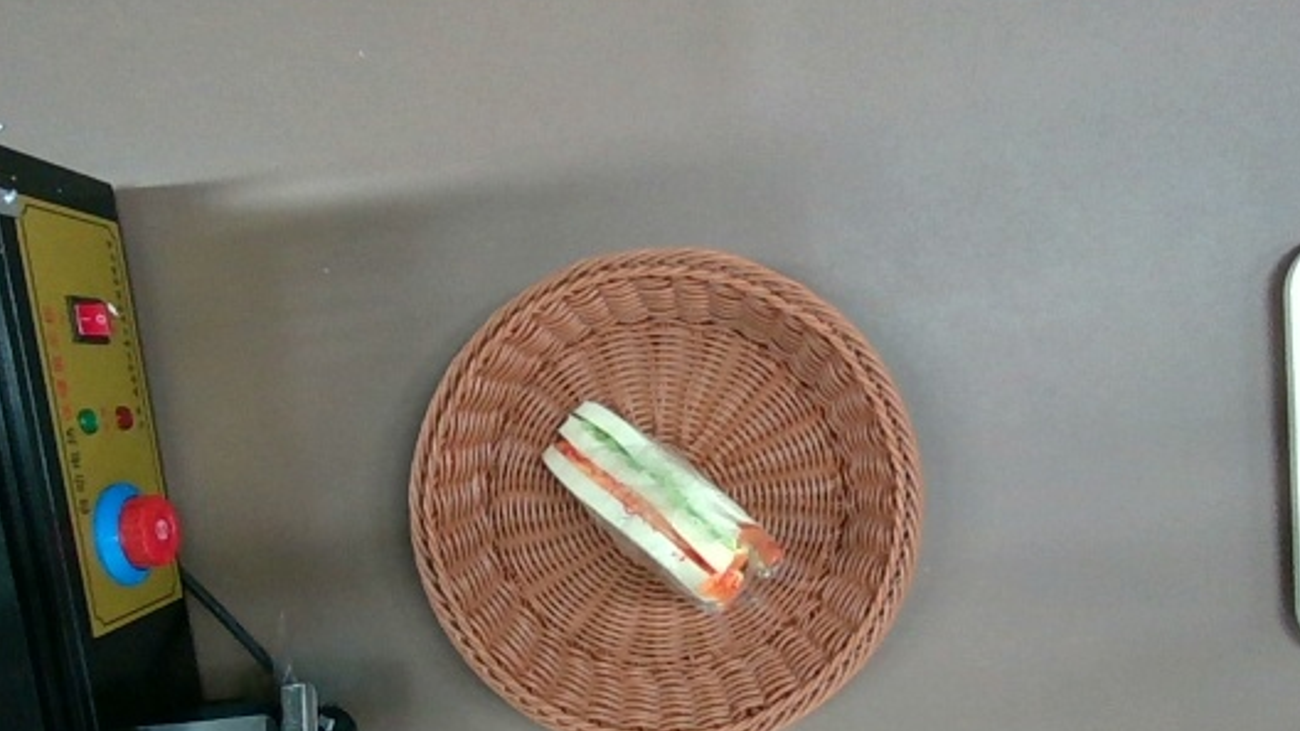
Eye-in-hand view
If the photo is rotated 180 degrees, on which side of the red button at 151,532 does the sandwich appear, left or right?
=> left
When carrying the round reddish-brown basket at 498,604 past obstacles, does the arm need less clearance than with the sandwich?
=> no
Which would take more copies to span the length of a table: the round reddish-brown basket at 498,604 or the sandwich?
=> the sandwich
Would the left-right distance between the red button at 151,532 and the sandwich start shrinking if the red button at 151,532 rolled toward the right of the picture?
=> yes
